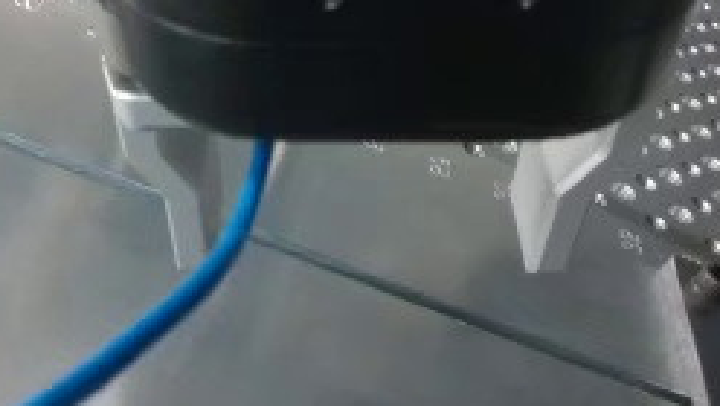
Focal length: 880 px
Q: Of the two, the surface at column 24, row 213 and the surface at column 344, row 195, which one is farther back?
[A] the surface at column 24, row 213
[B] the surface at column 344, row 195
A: [B] the surface at column 344, row 195
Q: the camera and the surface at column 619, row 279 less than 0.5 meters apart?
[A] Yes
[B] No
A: [A] Yes
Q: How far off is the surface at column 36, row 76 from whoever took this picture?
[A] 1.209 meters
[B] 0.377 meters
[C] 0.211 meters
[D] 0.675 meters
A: [C] 0.211 meters
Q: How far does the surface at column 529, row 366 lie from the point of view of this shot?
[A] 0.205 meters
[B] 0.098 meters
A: [A] 0.205 meters
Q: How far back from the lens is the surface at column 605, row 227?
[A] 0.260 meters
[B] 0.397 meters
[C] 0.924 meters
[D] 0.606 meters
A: [A] 0.260 meters
